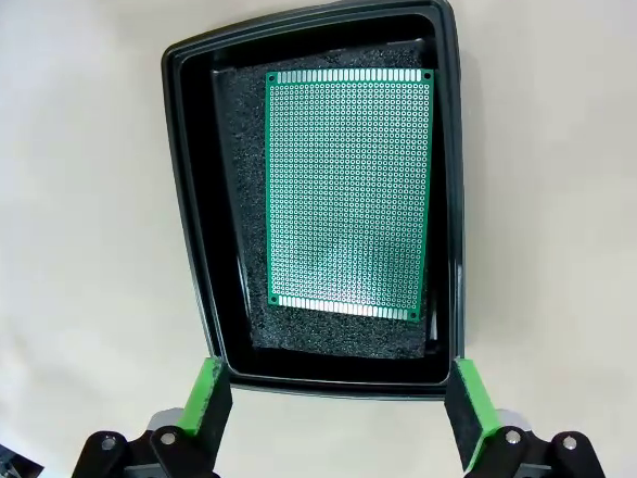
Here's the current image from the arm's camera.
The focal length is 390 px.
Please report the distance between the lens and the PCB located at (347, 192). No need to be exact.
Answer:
The depth is 19 cm.
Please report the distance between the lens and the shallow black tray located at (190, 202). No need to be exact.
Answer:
The depth is 19 cm.
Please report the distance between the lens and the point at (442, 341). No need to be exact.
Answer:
The depth is 18 cm.
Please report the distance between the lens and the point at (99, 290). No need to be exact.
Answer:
The depth is 27 cm.
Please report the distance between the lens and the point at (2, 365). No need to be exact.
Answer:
The depth is 37 cm.
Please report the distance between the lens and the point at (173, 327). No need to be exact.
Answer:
The depth is 26 cm.
